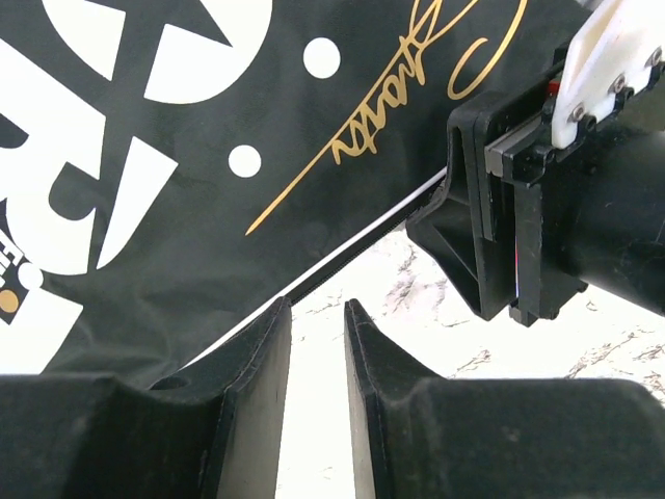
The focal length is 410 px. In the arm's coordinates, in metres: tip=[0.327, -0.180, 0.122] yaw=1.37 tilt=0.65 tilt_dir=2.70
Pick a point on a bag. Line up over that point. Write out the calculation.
Bag: at (204, 153)
Spot straight below the gripper: (297, 250)
Error right in the image ~ -0.046 m
Error up in the image ~ 0.054 m
Image right, in the arm's axes = (cos(yaw), sin(yaw)) = (cos(1.37), sin(1.37)) = (0.199, 0.980)
Image up, in the arm's axes = (-sin(yaw), cos(yaw)) = (-0.980, 0.199)
Move = error right * image right + error up * image up = -0.046 * (0.199, 0.980) + 0.054 * (-0.980, 0.199) = (-0.062, -0.034) m
Target = tip + move = (0.327, -0.180) + (-0.062, -0.034) = (0.265, -0.214) m
Distance to move = sqrt((-0.062)**2 + (-0.034)**2) = 0.071 m
Lined up to begin with (within 0.02 m)? 0.071 >= 0.02, so no
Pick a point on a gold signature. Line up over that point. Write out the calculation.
Gold signature: at (368, 120)
Spot straight below the gripper: (297, 250)
Error right in the image ~ 0.037 m
Error up in the image ~ 0.071 m
Image right, in the arm's axes = (cos(yaw), sin(yaw)) = (cos(1.37), sin(1.37)) = (0.199, 0.980)
Image up, in the arm's axes = (-sin(yaw), cos(yaw)) = (-0.980, 0.199)
Move = error right * image right + error up * image up = 0.037 * (0.199, 0.980) + 0.071 * (-0.980, 0.199) = (-0.062, 0.050) m
Target = tip + move = (0.327, -0.180) + (-0.062, 0.050) = (0.265, -0.130) m
Distance to move = sqrt((-0.062)**2 + 0.050**2) = 0.080 m
Lined up to begin with (within 0.02 m)? 0.080 >= 0.02, so no
